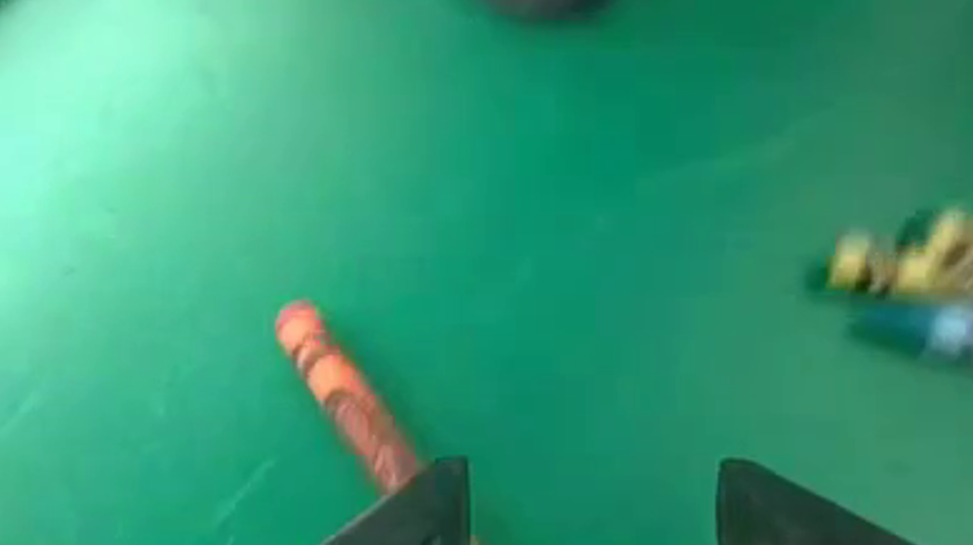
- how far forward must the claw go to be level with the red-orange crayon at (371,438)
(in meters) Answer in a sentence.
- In the gripper's forward direction, the gap from the tips to the red-orange crayon at (371,438) measures 0.038 m.
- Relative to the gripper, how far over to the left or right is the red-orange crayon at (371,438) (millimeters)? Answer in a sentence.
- The side offset from the fingertips to the red-orange crayon at (371,438) works out to 38 mm left.
